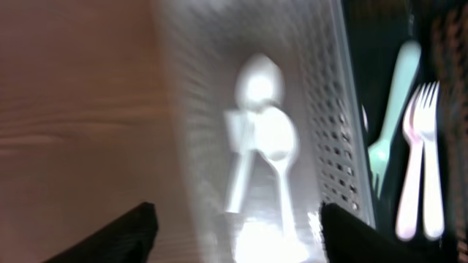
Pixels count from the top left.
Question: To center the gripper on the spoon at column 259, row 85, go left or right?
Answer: Right

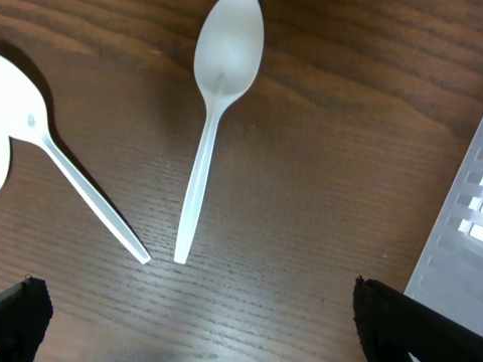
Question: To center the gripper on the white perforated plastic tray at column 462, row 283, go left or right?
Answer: Right

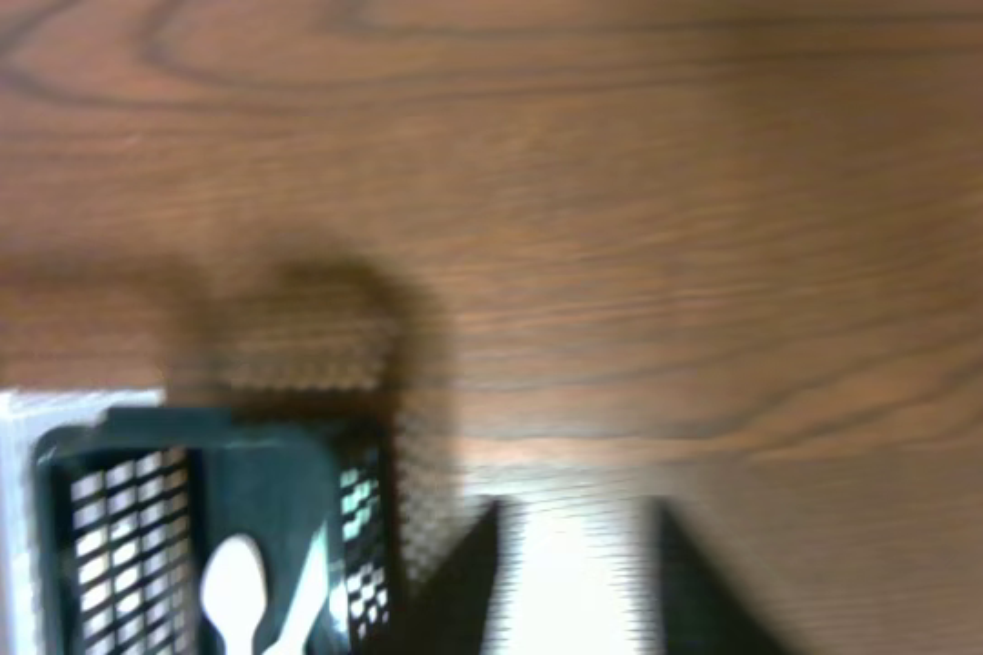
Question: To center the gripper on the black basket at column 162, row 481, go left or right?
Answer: Left

